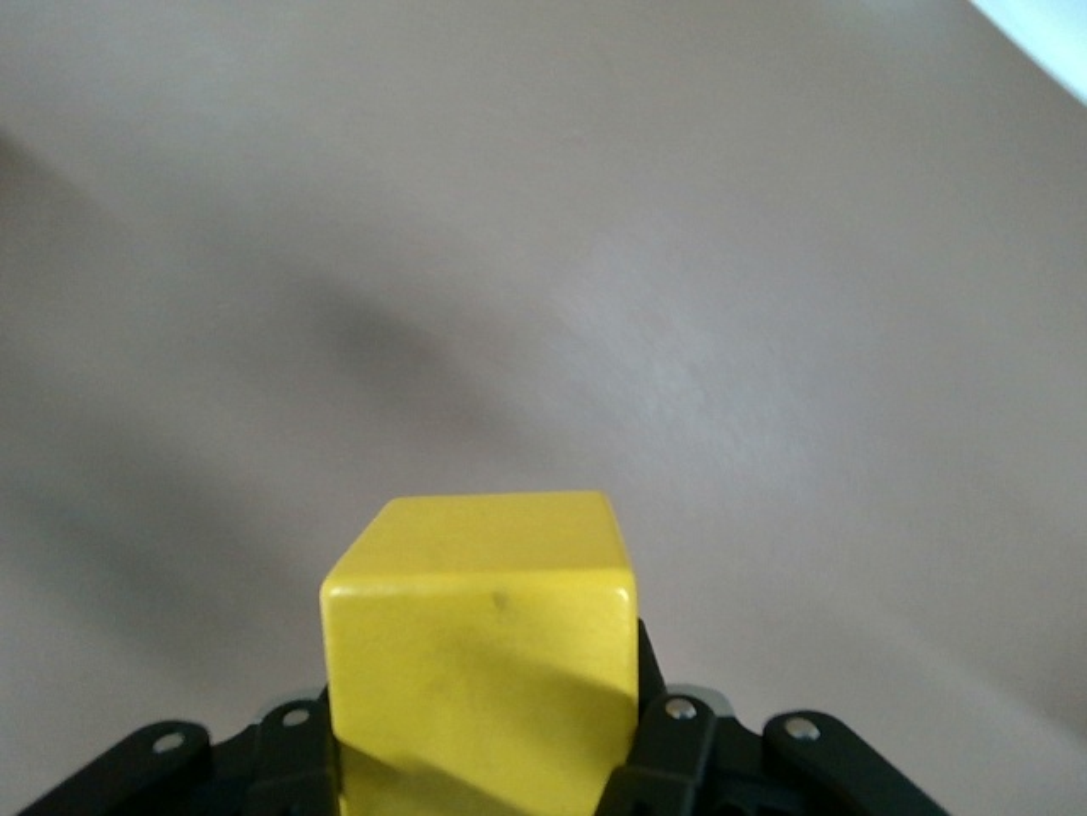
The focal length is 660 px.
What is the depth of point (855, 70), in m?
0.37
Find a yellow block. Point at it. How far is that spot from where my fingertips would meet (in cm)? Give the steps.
Where the fingertips would meet: pixel (504, 650), depth ≈ 16.4 cm
Yellow block: pixel (481, 612), depth ≈ 11.0 cm
Ahead = object depth − fingertip depth = 11.0 − 16.4 = -5.4 cm
Right of the fingertips ≈ 0.0 cm
Down from the fingertips ≈ -2.6 cm
Straight-line distance = √(ahead² + right² + down²) = √((-5.4)² + 0.0² + (-2.6)²) = 6.0 cm
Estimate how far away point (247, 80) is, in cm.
37.0
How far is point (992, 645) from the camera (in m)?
0.41
